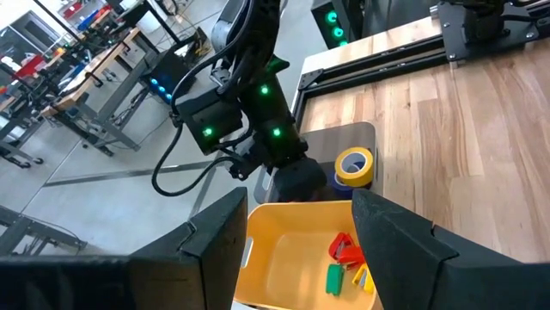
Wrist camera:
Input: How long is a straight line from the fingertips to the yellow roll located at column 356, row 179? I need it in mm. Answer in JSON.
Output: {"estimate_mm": 331}
